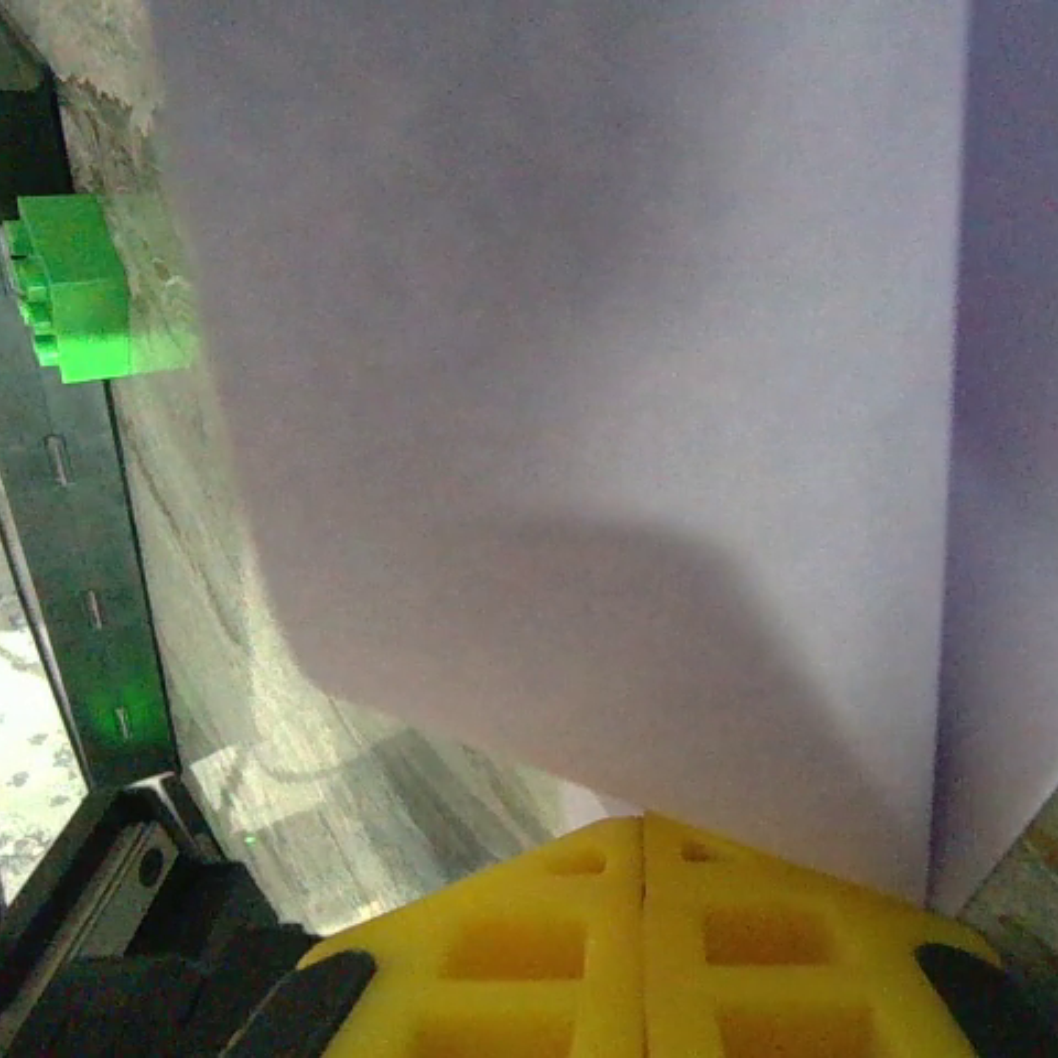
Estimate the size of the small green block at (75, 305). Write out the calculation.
Actual size ≈ 5.5 cm
Endpoints: (51, 198), (93, 380)
Apparent size = √((93 − 51)² + (380 − 198)²) = 187 px
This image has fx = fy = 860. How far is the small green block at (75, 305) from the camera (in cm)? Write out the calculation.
Depth = focal length × actual size / apparent size = 860 × 5.5 / 187 = 25.3 cm
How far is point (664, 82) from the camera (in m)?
0.067
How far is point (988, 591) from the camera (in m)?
0.057
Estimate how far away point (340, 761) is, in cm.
20.0
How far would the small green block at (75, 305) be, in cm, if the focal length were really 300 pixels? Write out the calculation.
Depth = focal length × actual size / apparent size = 300 × 5.5 / 187 = 8.8 cm
